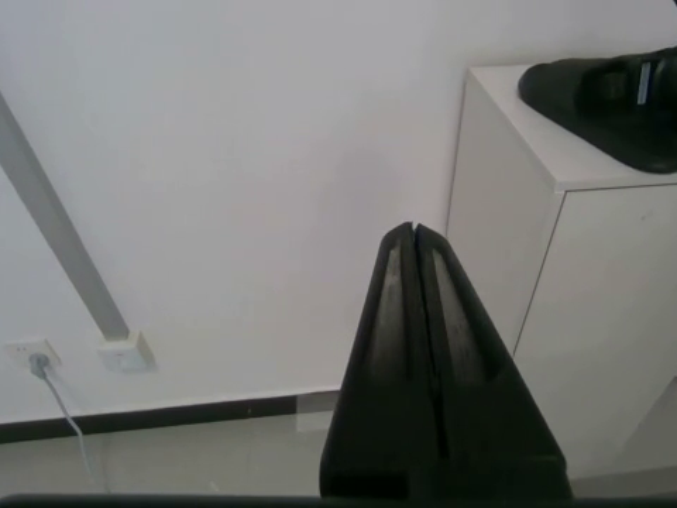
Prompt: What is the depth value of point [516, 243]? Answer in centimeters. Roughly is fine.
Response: 45 cm

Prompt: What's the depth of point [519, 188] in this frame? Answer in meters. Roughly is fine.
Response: 0.43 m

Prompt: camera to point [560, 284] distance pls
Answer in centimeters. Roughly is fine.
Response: 44 cm

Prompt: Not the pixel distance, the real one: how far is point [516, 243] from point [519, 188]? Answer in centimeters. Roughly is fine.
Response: 6 cm

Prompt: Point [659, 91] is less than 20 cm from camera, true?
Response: no

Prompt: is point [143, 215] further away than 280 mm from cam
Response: yes

